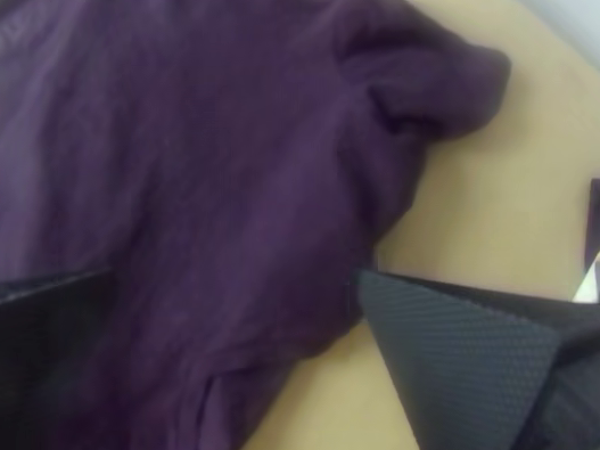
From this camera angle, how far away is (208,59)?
0.882 feet

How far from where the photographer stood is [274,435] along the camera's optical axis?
0.234 metres

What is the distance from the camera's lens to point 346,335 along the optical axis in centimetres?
24.5

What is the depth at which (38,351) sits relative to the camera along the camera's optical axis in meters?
0.063

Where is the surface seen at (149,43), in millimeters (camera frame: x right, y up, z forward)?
(-117, 144, 270)

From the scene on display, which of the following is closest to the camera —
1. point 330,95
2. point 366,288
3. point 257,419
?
point 366,288

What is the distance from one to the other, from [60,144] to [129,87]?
0.069 m

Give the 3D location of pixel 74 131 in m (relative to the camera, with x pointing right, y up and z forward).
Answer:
(-0.169, 0.068, 0.254)

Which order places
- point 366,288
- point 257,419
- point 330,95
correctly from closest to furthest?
point 366,288, point 257,419, point 330,95

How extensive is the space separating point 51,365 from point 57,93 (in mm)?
276

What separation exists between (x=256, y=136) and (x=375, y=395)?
19.2cm

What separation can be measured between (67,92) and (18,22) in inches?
5.19

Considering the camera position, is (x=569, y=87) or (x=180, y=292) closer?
(x=180, y=292)

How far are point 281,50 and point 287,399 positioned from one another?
24.8cm

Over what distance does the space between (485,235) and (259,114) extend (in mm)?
184

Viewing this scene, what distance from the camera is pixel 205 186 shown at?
252 mm

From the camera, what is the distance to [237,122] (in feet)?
0.851

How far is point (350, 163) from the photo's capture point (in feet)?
0.752

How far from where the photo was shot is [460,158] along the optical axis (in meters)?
0.270

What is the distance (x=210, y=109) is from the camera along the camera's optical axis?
0.856 ft

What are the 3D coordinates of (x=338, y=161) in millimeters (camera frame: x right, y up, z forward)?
(23, 38, 231)

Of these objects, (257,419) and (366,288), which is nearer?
(366,288)

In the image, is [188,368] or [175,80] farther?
[175,80]
